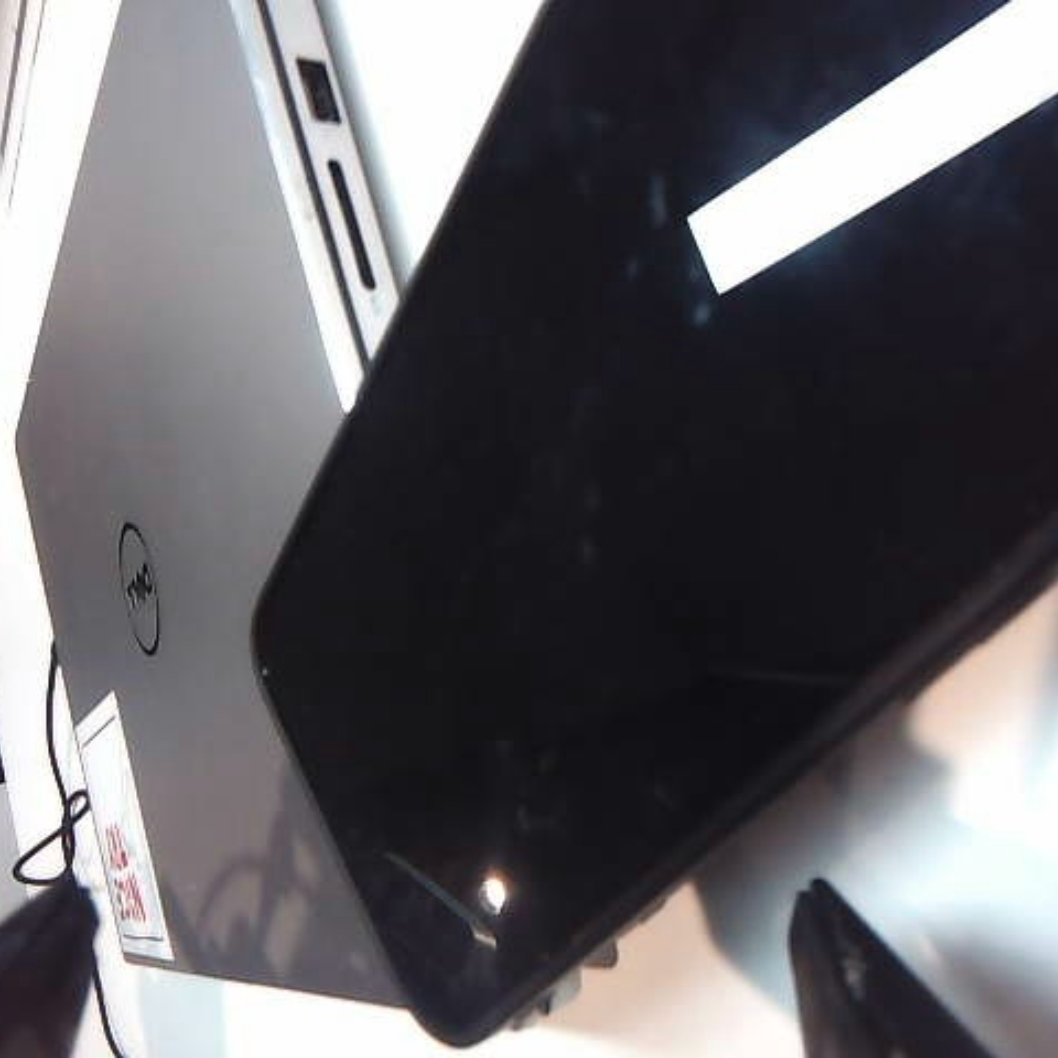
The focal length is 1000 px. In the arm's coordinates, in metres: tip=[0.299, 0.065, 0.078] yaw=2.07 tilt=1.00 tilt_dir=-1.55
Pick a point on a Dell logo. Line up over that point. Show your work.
Dell logo: at (137, 567)
Spot straight below the gripper: (660, 844)
Gap right in the image ≈ -0.228 m
Gap up in the image ≈ -0.008 m (measured in the arm's xy plane; from this camera angle, the point appears above the landing spot)
Image right, in the arm's axes = (cos(yaw), sin(yaw)) = (cos(2.07), sin(2.07)) = (-0.479, 0.878)
Image up, in the arm's axes = (-sin(yaw), cos(yaw)) = (-0.878, -0.479)
Move = gap right × image right + gap up × image up = -0.228 × (-0.479, 0.878) + (-0.008) × (-0.878, -0.479) = (0.116, -0.196) m
New position = tip + move = (0.299, 0.065) + (0.116, -0.196) = (0.415, -0.131) m
Distance to move = √(0.116² + (-0.196)²) = 0.228 m
Lined up before moving (within 0.02 m)? 0.228 ≥ 0.02, so no
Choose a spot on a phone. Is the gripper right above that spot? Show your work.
Phone: at (655, 508)
Spot straight below the gripper: (660, 844)
Gap right in the image ≈ -0.004 m
Gap up in the image ≈ 0.036 m
Image right, in the arm's axes = (cos(yaw), sin(yaw)) = (cos(2.07), sin(2.07)) = (-0.479, 0.878)
Image up, in the arm's axes = (-sin(yaw), cos(yaw)) = (-0.878, -0.479)
Move = gap right × image right + gap up × image up = -0.004 × (-0.479, 0.878) + 0.036 × (-0.878, -0.479) = (-0.030, -0.021) m
New position = tip + move = (0.299, 0.065) + (-0.030, -0.021) = (0.269, 0.044) m
Distance to move = √((-0.030)² + (-0.021)²) = 0.037 m
Lined up (within 0.02 m)? 0.037 ≥ 0.02, so no
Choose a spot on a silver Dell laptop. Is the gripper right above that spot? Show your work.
Silver Dell laptop: at (219, 307)
Spot straight below the gripper: (660, 844)
Gap right in the image ≈ -0.136 m
Gap up in the image ≈ 0.063 m
Image right, in the arm's axes = (cos(yaw), sin(yaw)) = (cos(2.07), sin(2.07)) = (-0.479, 0.878)
Image up, in the arm's axes = (-sin(yaw), cos(yaw)) = (-0.878, -0.479)
Move = gap right × image right + gap up × image up = -0.136 × (-0.479, 0.878) + 0.063 × (-0.878, -0.479) = (0.010, -0.150) m
New position = tip + move = (0.299, 0.065) + (0.010, -0.150) = (0.309, -0.085) m
Distance to move = √(0.010² + (-0.150)²) = 0.150 m
Lined up (within 0.02 m)? 0.150 ≥ 0.02, so no
